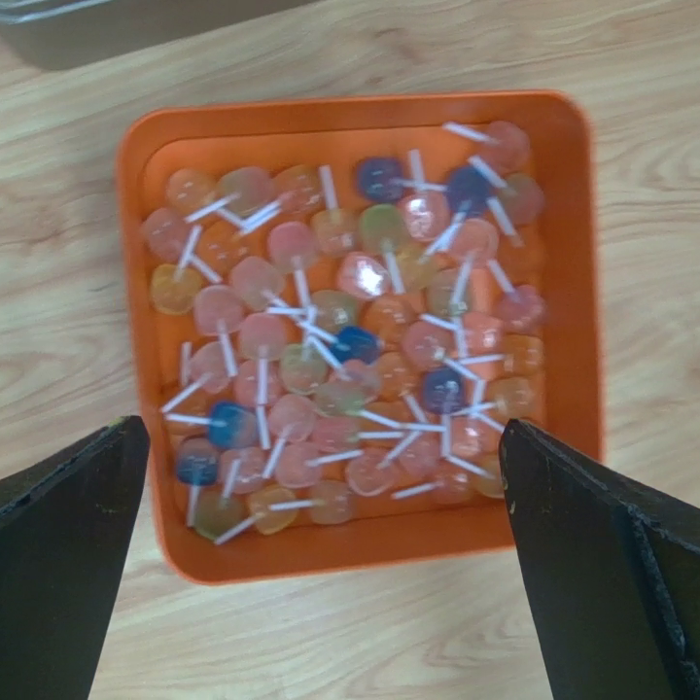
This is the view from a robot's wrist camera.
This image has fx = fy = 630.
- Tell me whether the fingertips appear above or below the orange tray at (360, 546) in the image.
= above
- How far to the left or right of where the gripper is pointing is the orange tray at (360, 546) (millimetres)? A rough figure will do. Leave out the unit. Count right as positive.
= 15
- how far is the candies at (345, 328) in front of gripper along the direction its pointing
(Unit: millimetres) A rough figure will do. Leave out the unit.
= 118
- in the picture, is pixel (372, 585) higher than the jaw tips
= no
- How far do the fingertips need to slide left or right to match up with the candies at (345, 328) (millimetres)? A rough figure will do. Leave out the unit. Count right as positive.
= 8
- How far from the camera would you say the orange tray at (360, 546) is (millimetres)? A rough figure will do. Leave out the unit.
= 285
